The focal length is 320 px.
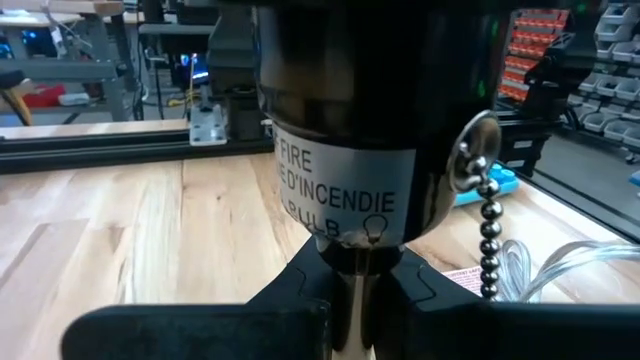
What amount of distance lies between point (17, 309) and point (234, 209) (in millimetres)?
164

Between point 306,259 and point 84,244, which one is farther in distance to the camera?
point 84,244

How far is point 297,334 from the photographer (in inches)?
1.40

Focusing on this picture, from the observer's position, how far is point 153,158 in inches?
15.19

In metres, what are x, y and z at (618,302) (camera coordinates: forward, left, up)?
(0.229, -0.211, -0.086)

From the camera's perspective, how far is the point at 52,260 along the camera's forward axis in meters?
0.243

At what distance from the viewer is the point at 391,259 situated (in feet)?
0.234

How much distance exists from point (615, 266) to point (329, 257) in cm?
30.7

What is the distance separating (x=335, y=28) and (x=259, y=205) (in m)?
0.284

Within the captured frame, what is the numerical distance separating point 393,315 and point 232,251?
0.706 ft

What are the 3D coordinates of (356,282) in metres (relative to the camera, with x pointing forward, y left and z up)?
(0.071, -0.007, -0.022)

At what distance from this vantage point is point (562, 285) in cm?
24.0

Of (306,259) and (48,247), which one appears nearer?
(306,259)

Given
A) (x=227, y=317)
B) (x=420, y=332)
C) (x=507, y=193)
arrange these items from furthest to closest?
(x=507, y=193) > (x=420, y=332) > (x=227, y=317)

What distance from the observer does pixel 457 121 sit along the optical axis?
54 millimetres

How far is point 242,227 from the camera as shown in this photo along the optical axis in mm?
290

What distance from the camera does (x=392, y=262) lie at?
7.1 centimetres
